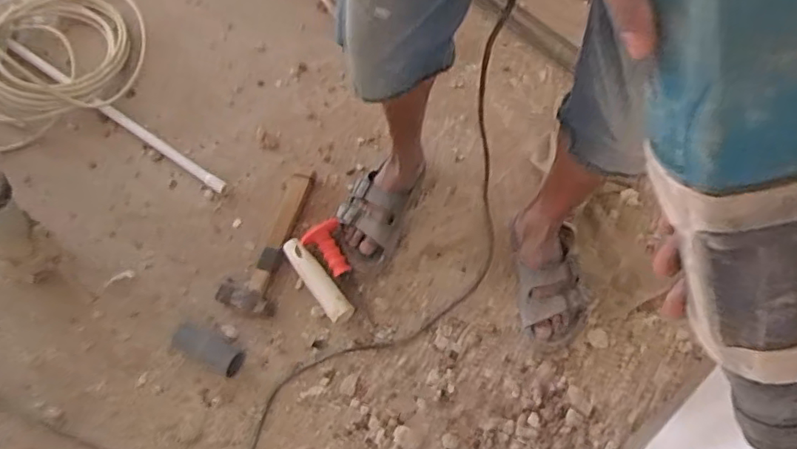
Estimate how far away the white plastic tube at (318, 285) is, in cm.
105.9
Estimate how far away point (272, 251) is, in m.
1.08
